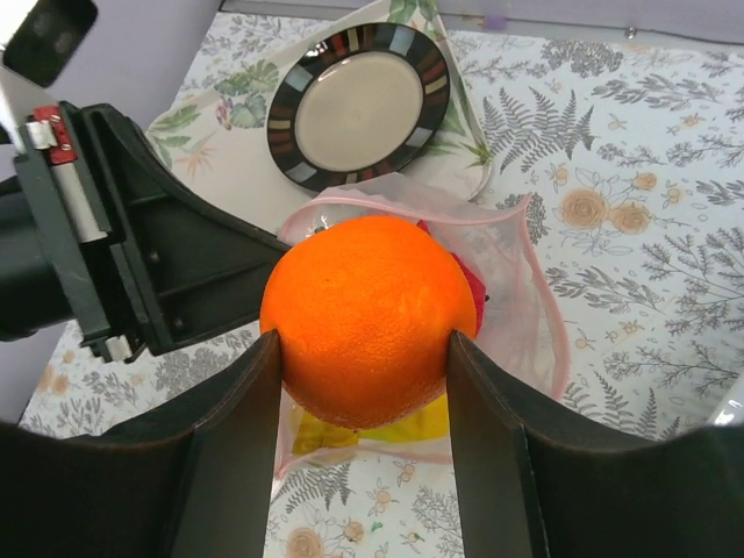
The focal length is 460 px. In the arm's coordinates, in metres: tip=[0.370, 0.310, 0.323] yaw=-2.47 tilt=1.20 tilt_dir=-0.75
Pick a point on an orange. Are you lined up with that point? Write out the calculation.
Orange: pixel (370, 297)
Spot straight below the gripper: (368, 342)
Gap right in the image ≈ 0.008 m
Gap up in the image ≈ 0.010 m
Image right, in the arm's axes = (cos(yaw), sin(yaw)) = (cos(-2.47), sin(-2.47)) = (-0.783, -0.622)
Image up, in the arm's axes = (-sin(yaw), cos(yaw)) = (0.622, -0.783)
Move = gap right × image right + gap up × image up = 0.008 × (-0.783, -0.622) + 0.010 × (0.622, -0.783) = (0.000, -0.013) m
Target = tip + move = (0.370, 0.310) + (0.000, -0.013) = (0.370, 0.297) m
Distance to move = √(0.000² + (-0.013)²) = 0.013 m
Lined up (within 0.02 m)? 0.013 < 0.02, so yes
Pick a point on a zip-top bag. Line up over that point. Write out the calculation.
Zip-top bag: pixel (529, 302)
Spot straight below the gripper: (368, 342)
Gap right in the image ≈ 0.040 m
Gap up in the image ≈ 0.084 m
Image right, in the arm's axes = (cos(yaw), sin(yaw)) = (cos(-2.47), sin(-2.47)) = (-0.783, -0.622)
Image up, in the arm's axes = (-sin(yaw), cos(yaw)) = (0.622, -0.783)
Move = gap right × image right + gap up × image up = 0.040 × (-0.783, -0.622) + 0.084 × (0.622, -0.783) = (0.021, -0.091) m
Target = tip + move = (0.370, 0.310) + (0.021, -0.091) = (0.391, 0.219) m
Distance to move = √(0.021² + (-0.091)²) = 0.093 m
Lined up to begin with (within 0.02 m)? 0.093 ≥ 0.02, so no
